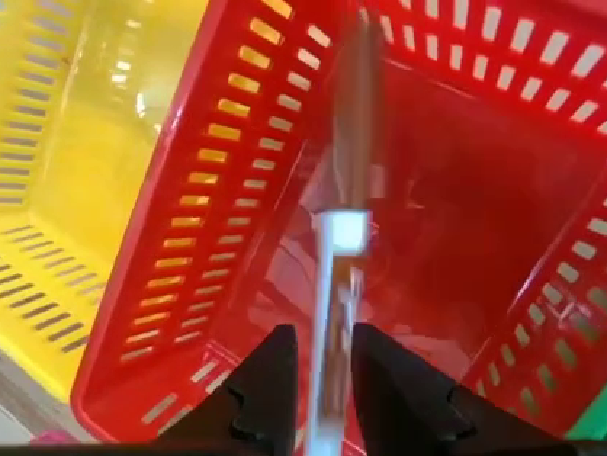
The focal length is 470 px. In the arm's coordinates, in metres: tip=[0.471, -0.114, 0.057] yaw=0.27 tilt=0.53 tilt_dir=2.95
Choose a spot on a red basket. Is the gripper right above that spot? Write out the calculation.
Red basket: pixel (565, 262)
Spot straight below the gripper: (389, 298)
Offset right in the image ≈ 0.049 m
Offset up in the image ≈ 0.016 m
Image right, in the arm's axes = (cos(yaw), sin(yaw)) = (cos(0.27), sin(0.27)) = (0.964, 0.267)
Image up, in the arm's axes = (-sin(yaw), cos(yaw)) = (-0.267, 0.964)
Move = offset right × image right + offset up × image up = 0.049 × (0.964, 0.267) + 0.016 × (-0.267, 0.964) = (0.043, 0.029) m
Goal = tip + move = (0.471, -0.114) + (0.043, 0.029) = (0.514, -0.085) m
Distance to move = √(0.043² + 0.029²) = 0.052 m
Lined up (within 0.02 m)? 0.052 ≥ 0.02, so no
